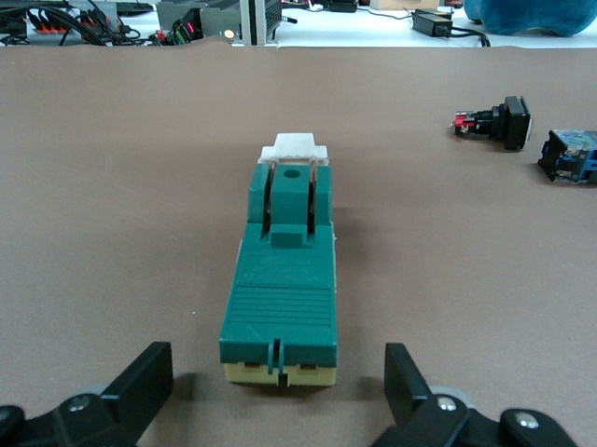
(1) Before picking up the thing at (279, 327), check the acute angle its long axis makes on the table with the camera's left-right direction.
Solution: roughly 87°
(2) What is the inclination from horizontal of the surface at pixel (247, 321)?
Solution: roughly 2°
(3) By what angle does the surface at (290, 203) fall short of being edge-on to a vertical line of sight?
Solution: roughly 22°
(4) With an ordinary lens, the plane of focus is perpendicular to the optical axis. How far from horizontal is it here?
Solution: roughly 53°
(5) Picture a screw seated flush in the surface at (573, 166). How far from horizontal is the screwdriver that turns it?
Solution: roughly 3°
